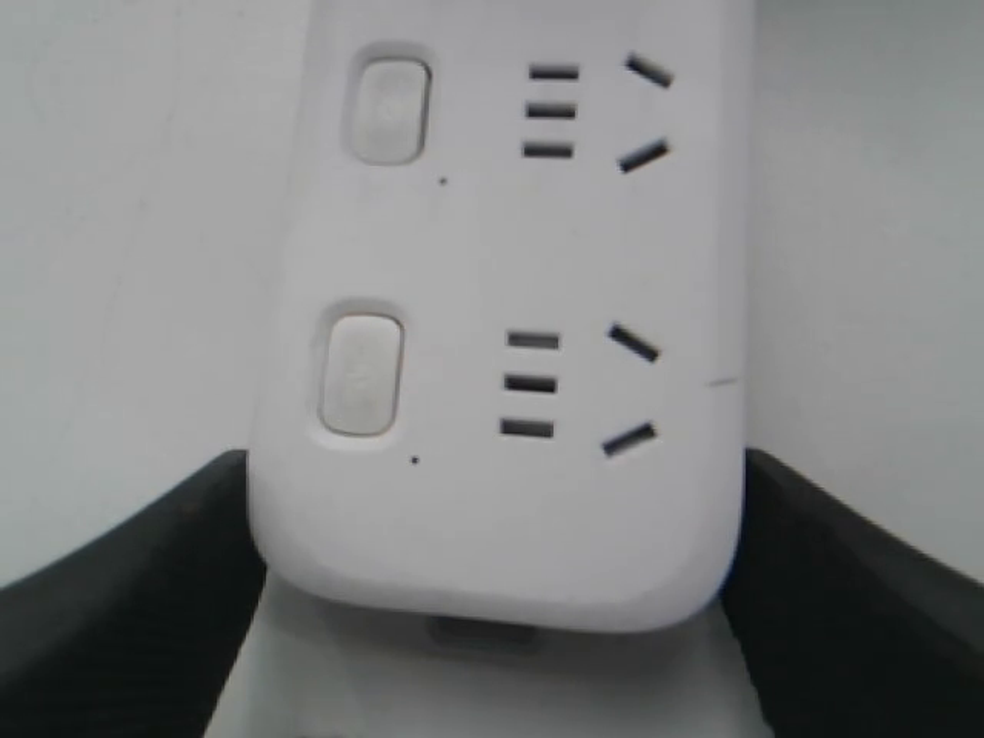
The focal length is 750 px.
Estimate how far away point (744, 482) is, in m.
0.11
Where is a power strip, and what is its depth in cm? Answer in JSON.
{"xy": [492, 509], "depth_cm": 10.2}
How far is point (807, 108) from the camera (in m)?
0.14
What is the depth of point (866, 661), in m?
0.08
